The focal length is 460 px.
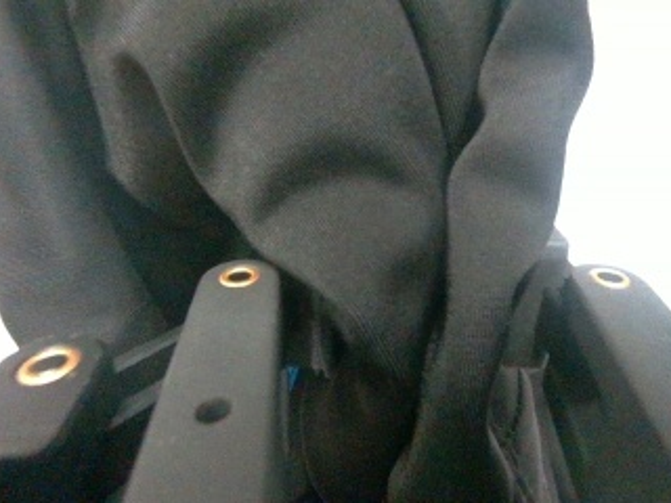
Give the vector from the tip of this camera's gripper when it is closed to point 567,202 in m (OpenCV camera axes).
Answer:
(0.089, -0.017, 0.085)

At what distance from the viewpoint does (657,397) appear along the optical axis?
0.163 ft

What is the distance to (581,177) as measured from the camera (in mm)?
196

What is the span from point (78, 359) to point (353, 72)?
0.060m

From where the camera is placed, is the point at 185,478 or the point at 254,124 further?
the point at 254,124

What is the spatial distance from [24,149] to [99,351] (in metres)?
0.055

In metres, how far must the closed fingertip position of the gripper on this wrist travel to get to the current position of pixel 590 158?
0.144

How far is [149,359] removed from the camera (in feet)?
0.239

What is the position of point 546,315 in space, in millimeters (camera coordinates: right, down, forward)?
(38, 11, 79)

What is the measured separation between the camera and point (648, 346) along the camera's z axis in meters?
0.057

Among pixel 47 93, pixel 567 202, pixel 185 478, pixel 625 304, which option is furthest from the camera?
pixel 567 202

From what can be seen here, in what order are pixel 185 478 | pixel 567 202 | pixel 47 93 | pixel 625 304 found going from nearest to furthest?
pixel 185 478, pixel 625 304, pixel 47 93, pixel 567 202

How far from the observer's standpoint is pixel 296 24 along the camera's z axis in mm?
78

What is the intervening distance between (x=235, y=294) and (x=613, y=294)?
0.196 feet

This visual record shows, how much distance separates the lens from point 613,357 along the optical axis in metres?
0.057

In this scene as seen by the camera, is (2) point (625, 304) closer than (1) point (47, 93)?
Yes

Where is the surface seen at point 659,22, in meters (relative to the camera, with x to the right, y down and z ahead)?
(0.171, -0.121, 0.226)

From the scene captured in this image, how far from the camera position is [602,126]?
20.5cm

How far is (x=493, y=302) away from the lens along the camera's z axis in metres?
0.072

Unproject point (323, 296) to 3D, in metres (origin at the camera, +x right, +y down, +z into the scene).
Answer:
(-0.002, 0.008, 0.077)

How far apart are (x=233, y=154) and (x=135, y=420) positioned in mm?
46

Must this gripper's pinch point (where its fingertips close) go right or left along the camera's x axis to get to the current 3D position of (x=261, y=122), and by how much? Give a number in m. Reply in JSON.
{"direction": "left", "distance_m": 0.026}

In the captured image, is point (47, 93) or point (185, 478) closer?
point (185, 478)

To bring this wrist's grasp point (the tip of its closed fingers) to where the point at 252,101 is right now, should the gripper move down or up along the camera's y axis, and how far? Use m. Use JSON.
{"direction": "up", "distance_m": 0.022}

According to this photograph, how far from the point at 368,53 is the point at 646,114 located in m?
0.197

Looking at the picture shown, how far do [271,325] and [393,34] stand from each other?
0.173ft

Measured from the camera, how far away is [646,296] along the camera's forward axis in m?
0.068
